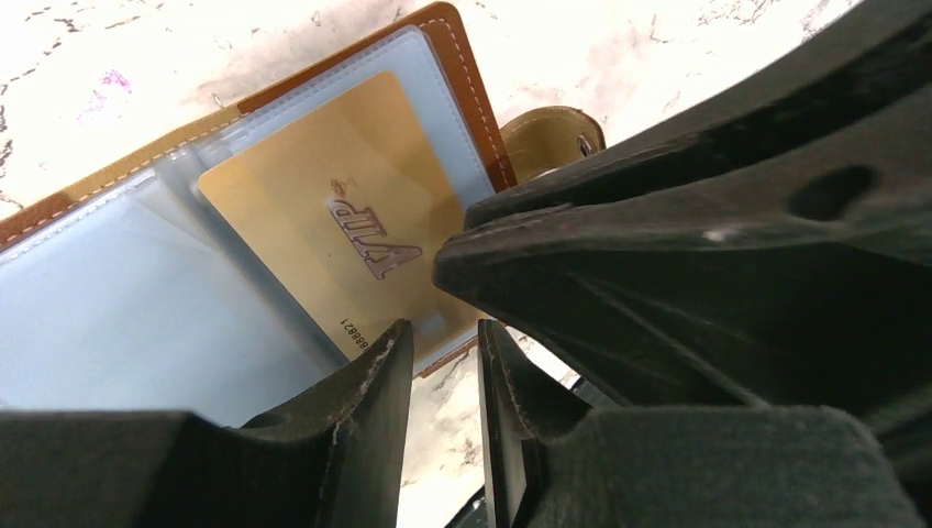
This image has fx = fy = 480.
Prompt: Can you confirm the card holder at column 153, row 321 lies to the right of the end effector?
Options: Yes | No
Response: No

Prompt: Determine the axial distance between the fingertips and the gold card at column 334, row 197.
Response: 10 mm

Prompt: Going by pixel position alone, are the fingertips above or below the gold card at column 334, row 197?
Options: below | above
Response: below

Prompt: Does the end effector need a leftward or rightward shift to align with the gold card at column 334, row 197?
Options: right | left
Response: left

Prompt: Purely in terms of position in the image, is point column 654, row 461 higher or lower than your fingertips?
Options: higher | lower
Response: lower

